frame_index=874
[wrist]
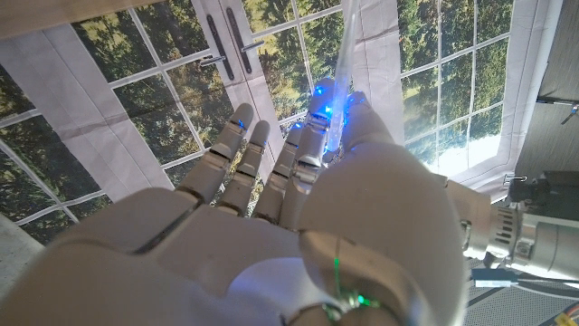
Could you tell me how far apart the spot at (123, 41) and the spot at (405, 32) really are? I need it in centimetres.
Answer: 67.8
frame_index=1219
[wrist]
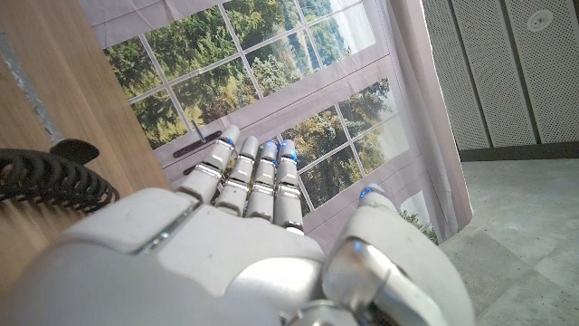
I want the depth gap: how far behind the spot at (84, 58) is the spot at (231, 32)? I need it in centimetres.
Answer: 15.6
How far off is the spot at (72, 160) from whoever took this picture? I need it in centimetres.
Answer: 19.5
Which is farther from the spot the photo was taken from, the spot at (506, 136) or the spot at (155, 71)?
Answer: spot at (506, 136)
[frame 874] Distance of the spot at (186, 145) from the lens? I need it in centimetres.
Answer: 52.9
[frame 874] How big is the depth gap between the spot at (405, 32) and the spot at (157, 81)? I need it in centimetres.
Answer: 8.7
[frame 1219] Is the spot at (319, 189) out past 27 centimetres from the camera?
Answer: Yes.
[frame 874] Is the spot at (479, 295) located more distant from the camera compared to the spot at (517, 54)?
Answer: Yes.
